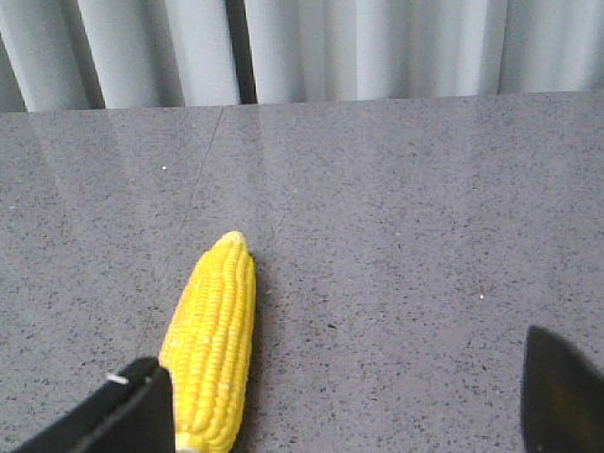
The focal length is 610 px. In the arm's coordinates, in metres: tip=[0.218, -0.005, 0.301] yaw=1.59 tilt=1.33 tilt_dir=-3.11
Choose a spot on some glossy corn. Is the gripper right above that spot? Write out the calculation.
Glossy corn: at (208, 346)
Where the gripper would land: below the picture
Error right in the picture ≈ -0.087 m
Error up in the picture ≈ 0.158 m
Picture right, in the arm's axes = (cos(yaw), sin(yaw)) = (cos(1.59), sin(1.59)) = (-0.019, 1.000)
Picture up, in the arm's axes = (-sin(yaw), cos(yaw)) = (-1.000, -0.019)
Move = error right · picture right + error up · picture up = -0.087 · (-0.019, 1.000) + 0.158 · (-1.000, -0.019) = (-0.156, -0.090) m
Goal = tip + move = (0.218, -0.005) + (-0.156, -0.090) = (0.062, -0.095) m
Length of the move = √((-0.156)² + (-0.090)²) = 0.180 m
Lined up (within 0.02 m)? 0.180 ≥ 0.02, so no
